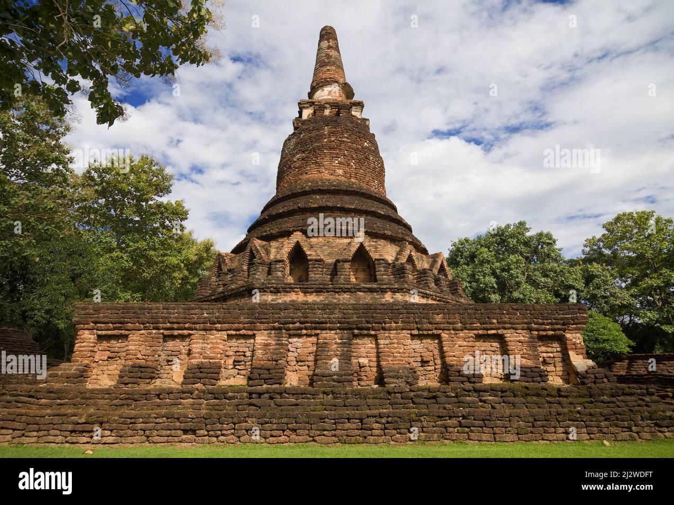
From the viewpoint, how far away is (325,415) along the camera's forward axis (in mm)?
6133

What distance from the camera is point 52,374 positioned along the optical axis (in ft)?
22.5

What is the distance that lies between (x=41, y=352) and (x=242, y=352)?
29.5 ft

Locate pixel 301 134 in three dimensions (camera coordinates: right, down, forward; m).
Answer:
(-1.35, -4.48, 14.20)

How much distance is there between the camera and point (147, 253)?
20149mm

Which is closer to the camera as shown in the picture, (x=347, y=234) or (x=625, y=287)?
(x=347, y=234)

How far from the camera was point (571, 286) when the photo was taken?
22648mm

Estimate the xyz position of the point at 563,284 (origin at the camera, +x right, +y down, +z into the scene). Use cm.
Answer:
(1387, 196, 2291)

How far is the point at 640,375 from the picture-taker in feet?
38.8

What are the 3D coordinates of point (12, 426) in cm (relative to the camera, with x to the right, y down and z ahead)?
(-531, 284, 608)

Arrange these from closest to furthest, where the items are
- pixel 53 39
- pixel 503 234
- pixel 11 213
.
pixel 53 39, pixel 11 213, pixel 503 234

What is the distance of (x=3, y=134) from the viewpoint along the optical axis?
49.6ft

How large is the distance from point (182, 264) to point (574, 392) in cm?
2016

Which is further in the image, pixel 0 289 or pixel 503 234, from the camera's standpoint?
pixel 503 234

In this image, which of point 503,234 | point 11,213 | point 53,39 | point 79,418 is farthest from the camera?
point 503,234

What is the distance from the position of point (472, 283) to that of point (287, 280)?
15.5m

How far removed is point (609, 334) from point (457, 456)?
19151mm

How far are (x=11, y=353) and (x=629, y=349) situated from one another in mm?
27183

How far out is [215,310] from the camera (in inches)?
301

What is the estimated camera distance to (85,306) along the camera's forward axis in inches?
296

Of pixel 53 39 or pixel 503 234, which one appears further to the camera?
pixel 503 234

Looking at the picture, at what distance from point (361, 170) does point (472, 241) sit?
47.6 ft

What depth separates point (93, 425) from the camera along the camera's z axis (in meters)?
6.04
